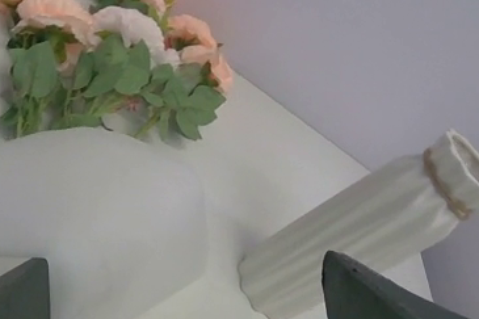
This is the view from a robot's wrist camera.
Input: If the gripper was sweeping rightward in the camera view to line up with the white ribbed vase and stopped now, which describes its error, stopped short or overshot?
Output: stopped short
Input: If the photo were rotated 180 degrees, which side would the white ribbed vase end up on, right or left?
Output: left
